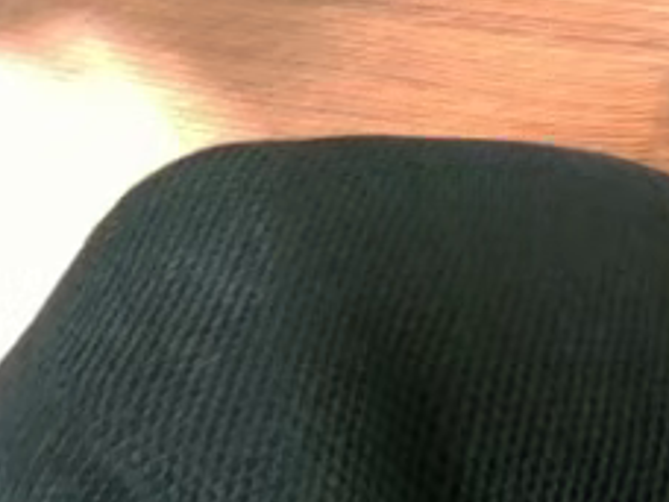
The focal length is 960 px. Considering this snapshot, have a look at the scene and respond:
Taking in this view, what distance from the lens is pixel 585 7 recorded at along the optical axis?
0.802ft

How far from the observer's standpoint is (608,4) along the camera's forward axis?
24.5 centimetres

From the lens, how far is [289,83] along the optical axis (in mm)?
242

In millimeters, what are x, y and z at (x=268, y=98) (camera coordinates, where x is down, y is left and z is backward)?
(-36, 14, -242)

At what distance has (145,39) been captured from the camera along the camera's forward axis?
240 mm

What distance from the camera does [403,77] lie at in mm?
243

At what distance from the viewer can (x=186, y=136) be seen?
9.49 inches

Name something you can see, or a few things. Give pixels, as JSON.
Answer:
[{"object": "black garment", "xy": [412, 447]}]

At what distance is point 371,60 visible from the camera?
9.54 inches

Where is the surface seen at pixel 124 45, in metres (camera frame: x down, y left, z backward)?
(-0.047, 0.046, -0.240)

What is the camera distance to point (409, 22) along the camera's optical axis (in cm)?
24.2
